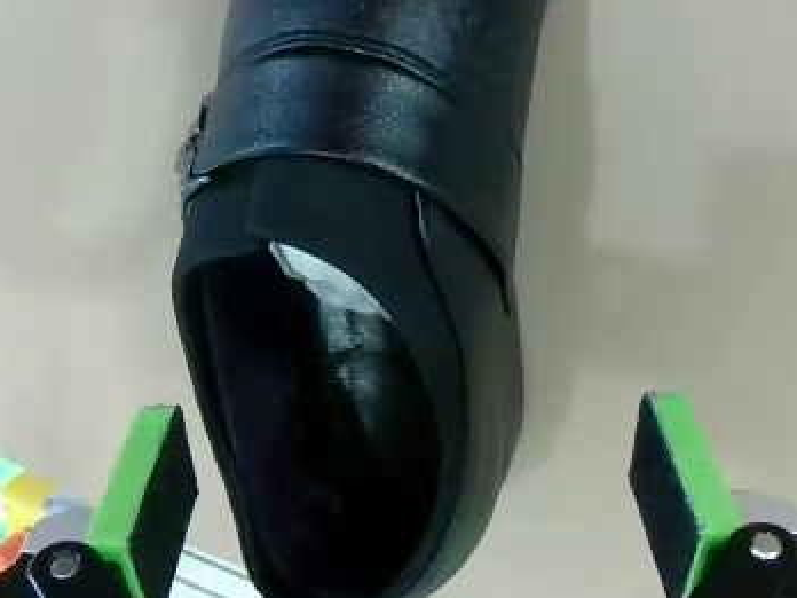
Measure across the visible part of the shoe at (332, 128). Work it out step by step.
Actual size ~ 7.0 cm
Edge pixels: (201, 117), (523, 145)
Size in pixels = sqrt((523 - 201)**2 + (145 - 117)**2) = 323 px
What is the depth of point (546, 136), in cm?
22.6
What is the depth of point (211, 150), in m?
0.171
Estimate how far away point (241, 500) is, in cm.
18.0
